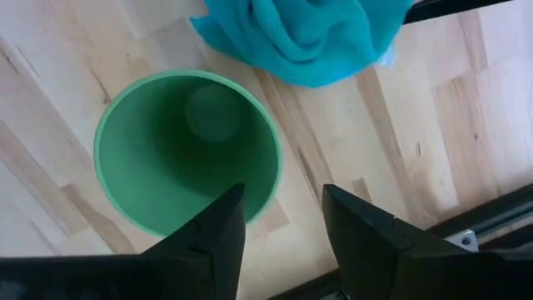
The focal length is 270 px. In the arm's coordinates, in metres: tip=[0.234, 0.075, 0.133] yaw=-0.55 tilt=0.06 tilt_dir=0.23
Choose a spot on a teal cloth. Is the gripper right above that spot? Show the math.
Teal cloth: pixel (311, 40)
Going straight down, the gripper lands at: (270, 118)
Offset right in the image ≈ 0.025 m
Offset up in the image ≈ 0.063 m
Image right, in the arm's axes = (cos(yaw), sin(yaw)) = (cos(-0.55), sin(-0.55)) = (0.853, -0.523)
Image up, in the arm's axes = (-sin(yaw), cos(yaw)) = (0.523, 0.853)
Move = offset right * image right + offset up * image up = 0.025 * (0.853, -0.523) + 0.063 * (0.523, 0.853) = (0.054, 0.041) m
Goal = tip + move = (0.234, 0.075) + (0.054, 0.041) = (0.288, 0.116) m
Distance to move = sqrt(0.054^2 + 0.041^2) = 0.068 m
Lined up (within 0.02 m)? 0.068 >= 0.02, so no
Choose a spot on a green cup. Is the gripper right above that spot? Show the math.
Green cup: pixel (187, 138)
Going straight down, the gripper lands at: (270, 118)
Offset right in the image ≈ -0.071 m
Offset up in the image ≈ -0.012 m
Image right, in the arm's axes = (cos(yaw), sin(yaw)) = (cos(-0.55), sin(-0.55)) = (0.853, -0.523)
Image up, in the arm's axes = (-sin(yaw), cos(yaw)) = (0.523, 0.853)
Move = offset right * image right + offset up * image up = -0.071 * (0.853, -0.523) + (-0.012) * (0.523, 0.853) = (-0.067, 0.027) m
Goal = tip + move = (0.234, 0.075) + (-0.067, 0.027) = (0.167, 0.102) m
Distance to move = sqrt((-0.067)^2 + 0.027^2) = 0.072 m
Lined up (within 0.02 m)? 0.072 >= 0.02, so no
